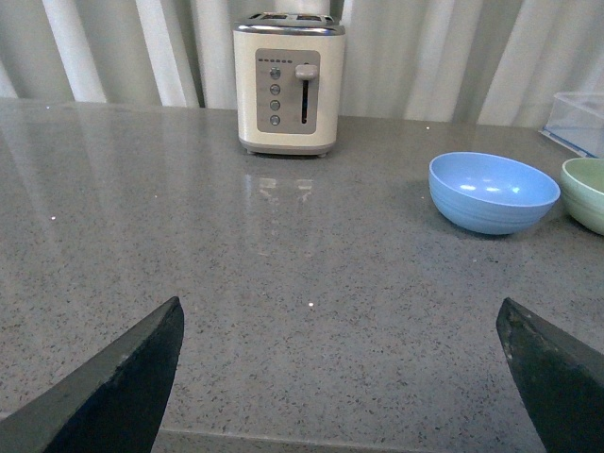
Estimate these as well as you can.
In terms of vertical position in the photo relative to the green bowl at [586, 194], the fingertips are further down.
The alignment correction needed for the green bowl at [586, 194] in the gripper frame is 30 cm to the right and 10 cm down.
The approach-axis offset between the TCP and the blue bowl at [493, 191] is 35 cm.
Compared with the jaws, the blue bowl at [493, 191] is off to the right.
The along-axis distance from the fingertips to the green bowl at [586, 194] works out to 29 cm.
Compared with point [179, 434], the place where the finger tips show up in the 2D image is higher.
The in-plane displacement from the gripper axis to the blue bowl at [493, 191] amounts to 23 cm to the right and 12 cm down.
